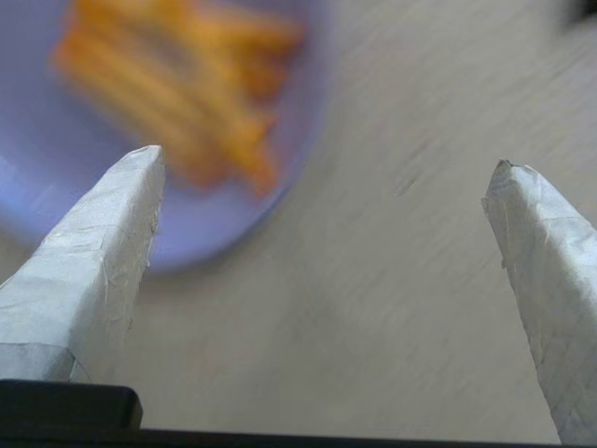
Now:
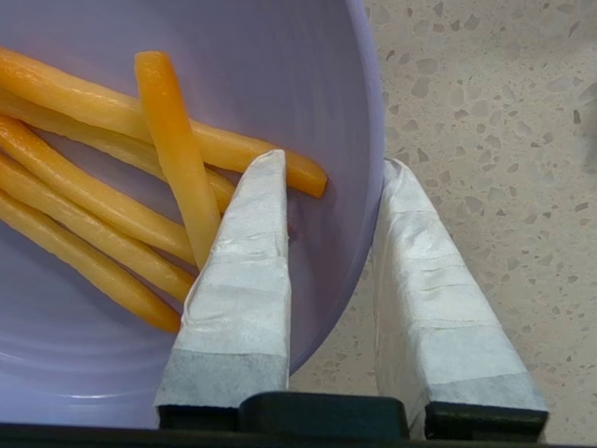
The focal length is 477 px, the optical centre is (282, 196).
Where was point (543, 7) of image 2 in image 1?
out of view
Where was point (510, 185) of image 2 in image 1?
[486, 57]
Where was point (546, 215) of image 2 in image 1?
[518, 83]
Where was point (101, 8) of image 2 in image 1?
out of view
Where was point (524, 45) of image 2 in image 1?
out of view
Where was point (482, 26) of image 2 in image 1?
out of view
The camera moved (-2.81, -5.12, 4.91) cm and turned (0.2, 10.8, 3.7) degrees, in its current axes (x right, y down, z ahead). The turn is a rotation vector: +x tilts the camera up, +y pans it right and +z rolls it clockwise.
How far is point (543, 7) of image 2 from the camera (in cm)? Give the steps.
In image 1: out of view, so can't triangulate
Depth ~ 11.6 cm
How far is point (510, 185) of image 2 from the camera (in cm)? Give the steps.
In image 1: (486, 57)
Lens distortion: small
Corrected for the turn = (486, 57) rotated by (-0.2, -10.8, -3.7) degrees = (378, 57)
Disparity in x = 378 - 510 = -132 px
Pixels from centre = 378 - 282 = 96 px
Depth = (focal length * move right - pixels from centre * move ahead) / disparity = (477 * (-2.81) - 96 * 4.91) / (-132) = (-1340.37 - 471.36) / (-132) = -1811.73 / (-132) = 13.7 cm
